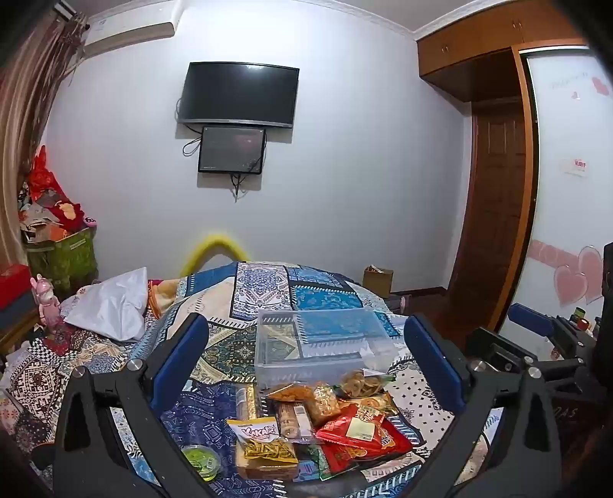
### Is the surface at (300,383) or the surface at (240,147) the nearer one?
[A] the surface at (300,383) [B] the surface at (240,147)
A

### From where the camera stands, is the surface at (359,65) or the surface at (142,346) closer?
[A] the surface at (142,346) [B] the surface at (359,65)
A

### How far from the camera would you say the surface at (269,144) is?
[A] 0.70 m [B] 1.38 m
B

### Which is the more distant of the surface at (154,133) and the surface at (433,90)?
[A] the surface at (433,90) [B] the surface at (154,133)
A

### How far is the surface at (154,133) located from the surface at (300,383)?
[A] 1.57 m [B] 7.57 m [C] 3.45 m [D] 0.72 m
A

